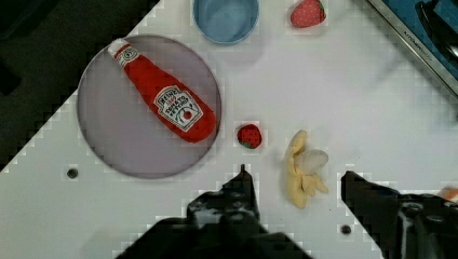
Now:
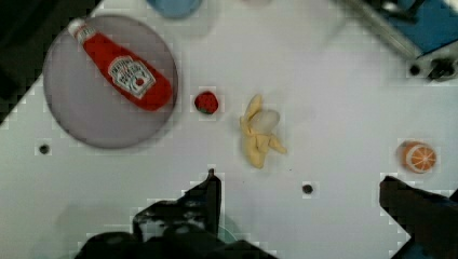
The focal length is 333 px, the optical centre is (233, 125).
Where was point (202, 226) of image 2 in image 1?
on the gripper
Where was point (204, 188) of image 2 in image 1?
on the gripper
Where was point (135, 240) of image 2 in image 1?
on the gripper
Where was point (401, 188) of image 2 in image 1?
on the gripper
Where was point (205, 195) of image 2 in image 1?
on the gripper
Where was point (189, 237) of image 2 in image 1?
on the gripper
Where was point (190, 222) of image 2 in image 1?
on the gripper
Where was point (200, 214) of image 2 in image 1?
on the gripper
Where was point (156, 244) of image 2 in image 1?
on the gripper
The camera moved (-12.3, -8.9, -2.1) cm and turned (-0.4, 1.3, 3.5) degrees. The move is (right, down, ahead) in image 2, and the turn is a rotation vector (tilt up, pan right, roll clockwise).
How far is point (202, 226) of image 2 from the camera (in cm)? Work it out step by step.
Match in image 1: it moves with the camera, so can't triangulate
Depth by eye ≈ 10.8 cm
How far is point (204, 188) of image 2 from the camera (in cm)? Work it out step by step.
Match in image 1: it moves with the camera, so can't triangulate
Depth by eye ≈ 13.8 cm
